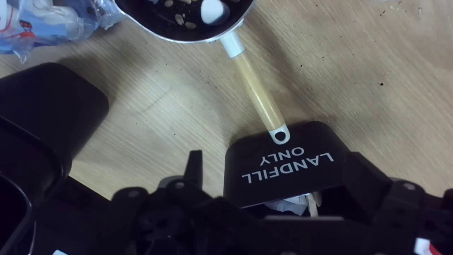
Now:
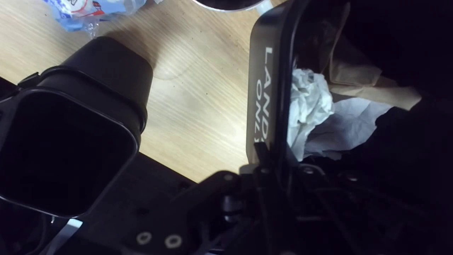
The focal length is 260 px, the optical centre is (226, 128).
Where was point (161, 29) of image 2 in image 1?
[122, 59]
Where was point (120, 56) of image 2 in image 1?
[62, 86]
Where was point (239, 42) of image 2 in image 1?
[211, 79]
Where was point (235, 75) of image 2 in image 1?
[207, 116]
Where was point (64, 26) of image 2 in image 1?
out of view
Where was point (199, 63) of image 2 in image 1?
[165, 99]
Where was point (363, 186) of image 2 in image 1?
on the gripper
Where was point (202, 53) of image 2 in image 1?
[169, 88]
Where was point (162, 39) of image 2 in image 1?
[123, 70]
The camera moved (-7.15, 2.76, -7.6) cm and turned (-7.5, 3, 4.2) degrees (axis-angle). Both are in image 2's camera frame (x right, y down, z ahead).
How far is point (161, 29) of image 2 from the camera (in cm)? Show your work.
Match in image 1: (122, 59)
Lens distortion: small
With the camera's turn undone = (122, 59) rotated by (7.5, -3, -4.2) degrees = (94, 28)
Disparity in x = 94 − 161 = -67 px
Pixels from centre = 94 − 226 = -132 px
Depth = (focal length × move right − pixels from centre × move ahead) / disparity = (260 × (-7.15) − (-132) × (-7.6)) / (-67) = (-1859 − 1003.2) / (-67) = -2862.2 / (-67) = 42.7 cm
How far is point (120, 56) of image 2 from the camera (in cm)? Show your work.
Match in image 1: (62, 86)
Lens distortion: small
With the camera's turn undone = (62, 86) rotated by (7.5, -3, -4.2) degrees = (33, 62)
Disparity in x = 33 − 120 = -87 px
Pixels from centre = 33 − 226 = -193 px
Depth = (focal length × move right − pixels from centre × move ahead) / disparity = (260 × (-7.15) − (-193) × (-7.6)) / (-87) = (-1859 − 1466.8) / (-87) = -3325.8 / (-87) = 38.2 cm
